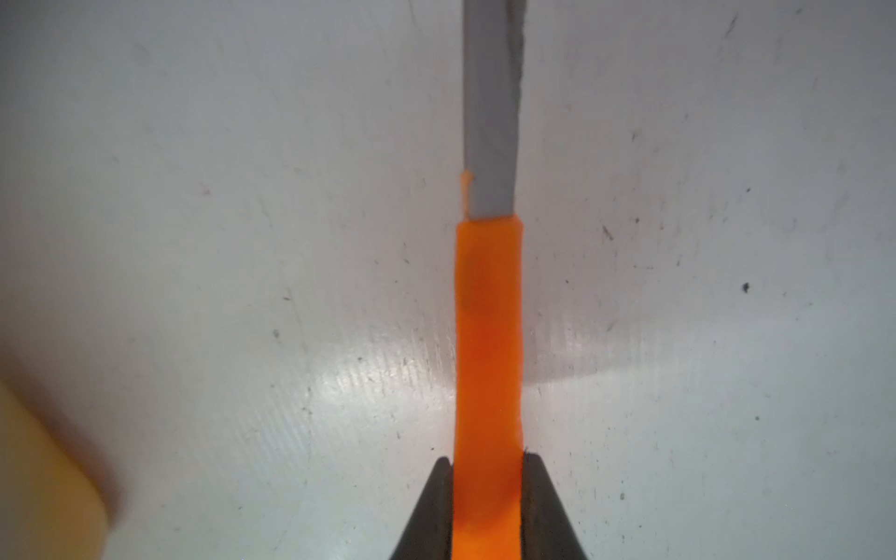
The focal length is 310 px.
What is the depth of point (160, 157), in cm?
8.6
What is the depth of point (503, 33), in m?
0.080
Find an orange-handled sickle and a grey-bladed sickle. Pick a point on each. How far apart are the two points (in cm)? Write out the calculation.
Orange-handled sickle: pixel (480, 498), depth: about 8.2 cm
Grey-bladed sickle: pixel (483, 100), depth: about 8.4 cm
Difference in the image plane: about 9.9 cm
Depth difference = 8.4 - 8.2 = 0.2 cm
Distance = sqrt(difference in the image plane^2 + depth difference^2) = sqrt(9.9^2 + 0.2^2) = 9.9 cm
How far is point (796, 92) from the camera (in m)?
0.087
